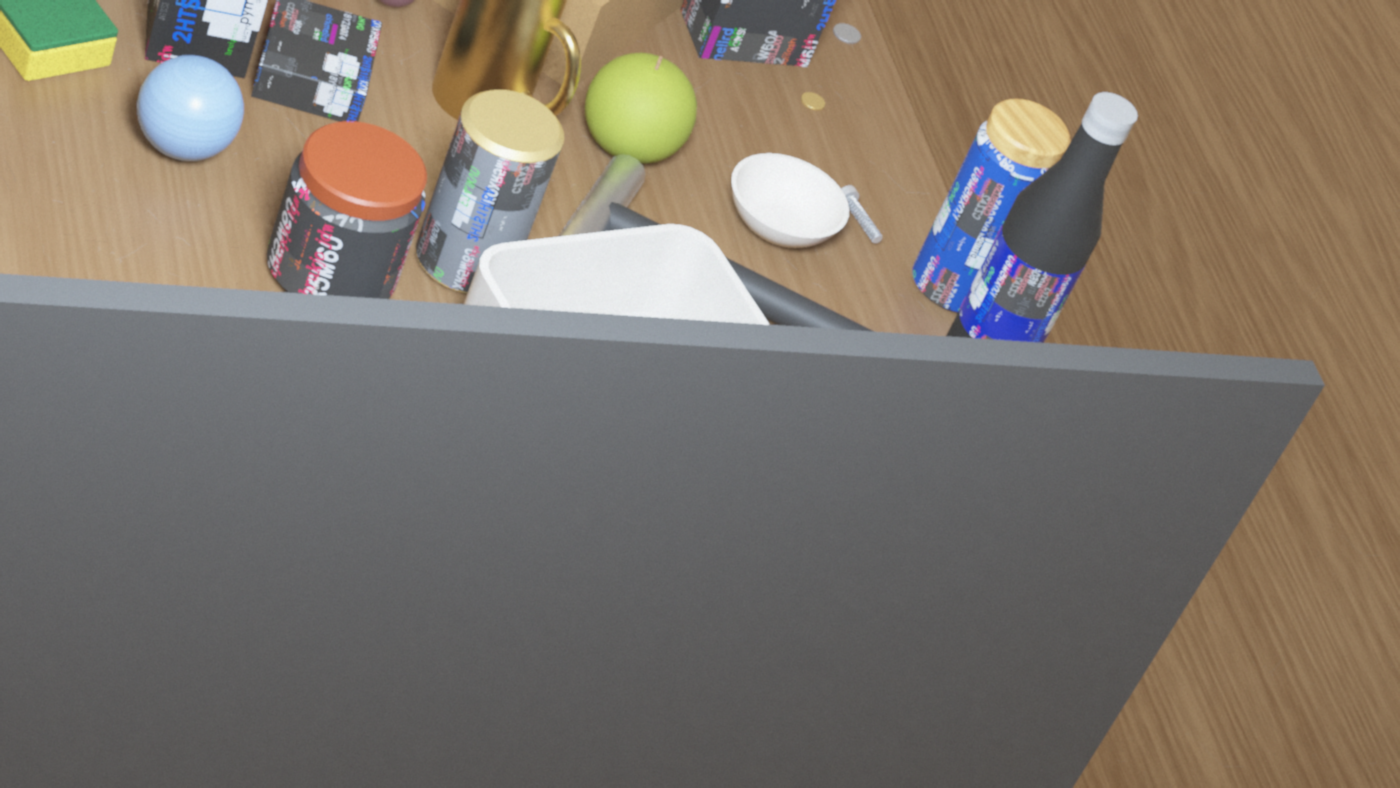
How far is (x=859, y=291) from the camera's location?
214.9 centimetres

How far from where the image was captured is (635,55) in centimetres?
214.6

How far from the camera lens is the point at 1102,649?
196.7 centimetres

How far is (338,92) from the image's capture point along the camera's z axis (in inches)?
82.10

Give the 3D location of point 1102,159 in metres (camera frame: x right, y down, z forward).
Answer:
(0.253, -0.147, 1.991)

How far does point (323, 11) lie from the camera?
2.13 metres

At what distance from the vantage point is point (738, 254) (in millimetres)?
2136

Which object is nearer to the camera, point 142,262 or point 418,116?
point 142,262

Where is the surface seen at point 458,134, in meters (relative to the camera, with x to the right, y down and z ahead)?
(-0.149, -0.160, 1.958)

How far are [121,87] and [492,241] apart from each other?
10.85 inches

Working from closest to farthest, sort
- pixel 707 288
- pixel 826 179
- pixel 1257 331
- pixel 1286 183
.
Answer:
pixel 707 288, pixel 826 179, pixel 1257 331, pixel 1286 183

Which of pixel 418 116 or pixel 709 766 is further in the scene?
pixel 418 116

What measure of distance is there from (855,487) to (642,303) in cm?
30.8

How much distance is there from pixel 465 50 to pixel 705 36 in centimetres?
22.7

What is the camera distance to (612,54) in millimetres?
2242

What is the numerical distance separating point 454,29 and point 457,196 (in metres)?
0.19

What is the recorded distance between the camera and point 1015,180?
6.818 ft
